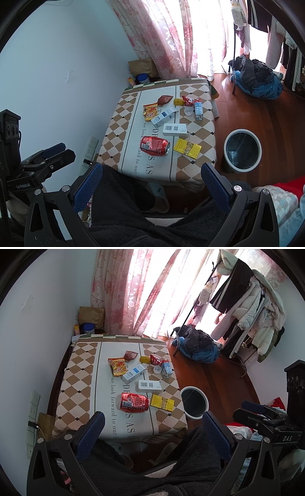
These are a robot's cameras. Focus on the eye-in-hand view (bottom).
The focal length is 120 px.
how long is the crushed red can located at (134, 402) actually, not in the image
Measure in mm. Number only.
106
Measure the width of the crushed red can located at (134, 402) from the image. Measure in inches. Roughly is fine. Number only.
3
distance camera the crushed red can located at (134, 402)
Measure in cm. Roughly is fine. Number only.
42
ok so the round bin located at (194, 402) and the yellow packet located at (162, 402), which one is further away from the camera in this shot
round bin
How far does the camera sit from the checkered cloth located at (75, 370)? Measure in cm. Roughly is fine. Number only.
47
